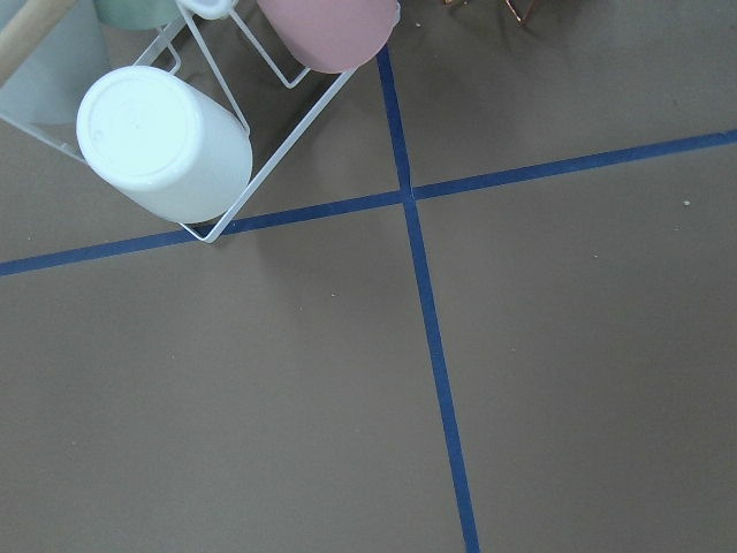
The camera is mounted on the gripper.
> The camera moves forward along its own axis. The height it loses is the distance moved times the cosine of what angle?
4 degrees
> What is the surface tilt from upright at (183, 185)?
4 degrees
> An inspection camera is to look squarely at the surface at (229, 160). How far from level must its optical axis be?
3 degrees
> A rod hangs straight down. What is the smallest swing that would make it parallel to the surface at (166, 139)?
81 degrees
